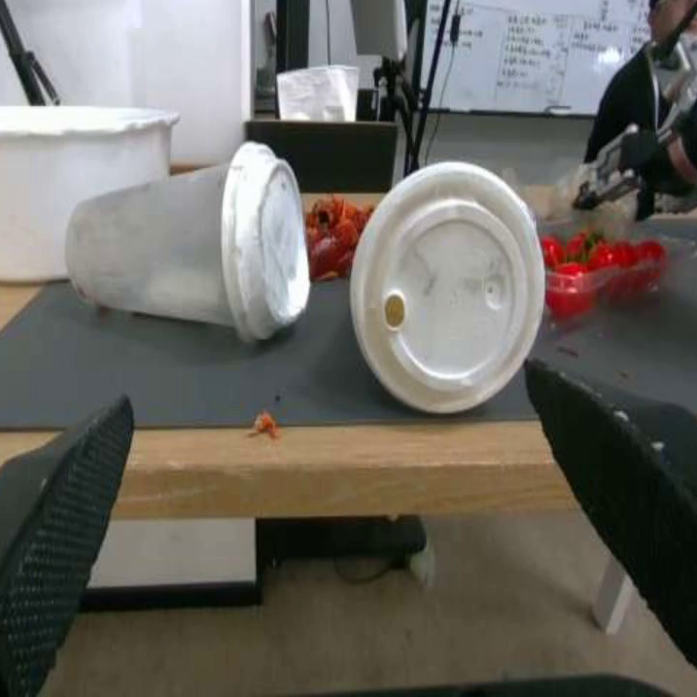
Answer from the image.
Okay, and how long is the frosted cup at pixel (204,246)?
[A] 0.32 m
[B] 0.15 m
[C] 0.67 m
[D] 0.07 m
B
The frosted cup at pixel (204,246) is how far from the camera?
[A] 0.26 m
[B] 0.07 m
[C] 0.13 m
[D] 0.03 m
A
